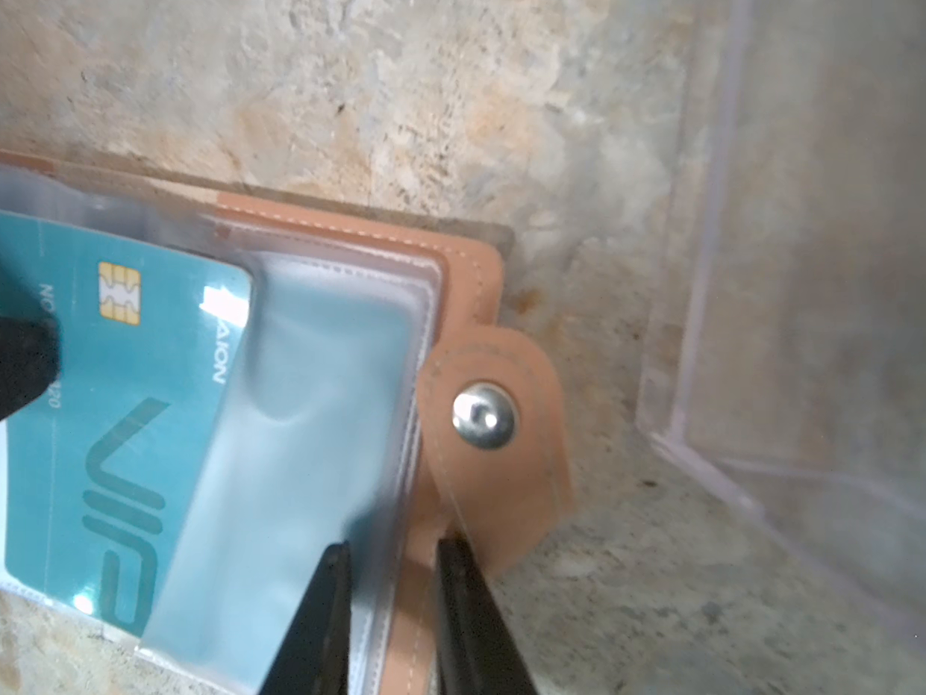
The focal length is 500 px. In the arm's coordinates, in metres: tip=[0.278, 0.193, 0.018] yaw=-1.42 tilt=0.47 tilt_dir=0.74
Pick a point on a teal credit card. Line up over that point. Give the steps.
Teal credit card: at (147, 307)
Going straight down, the gripper lands at: (411, 538)
Gap right in the image: about -0.055 m
Gap up in the image: about 0.044 m
Image right, in the arm's axes = (cos(yaw), sin(yaw)) = (cos(-1.42), sin(-1.42)) = (0.150, -0.989)
Image up, in the arm's axes = (-sin(yaw), cos(yaw)) = (0.989, 0.150)
Move = gap right * image right + gap up * image up = -0.055 * (0.150, -0.989) + 0.044 * (0.989, 0.150) = (0.035, 0.061) m
Target = tip + move = (0.278, 0.193) + (0.035, 0.061) = (0.313, 0.254) m
Distance to move = sqrt(0.035^2 + 0.061^2) = 0.070 m
Lined up already (within 0.02 m)? 0.070 >= 0.02, so no
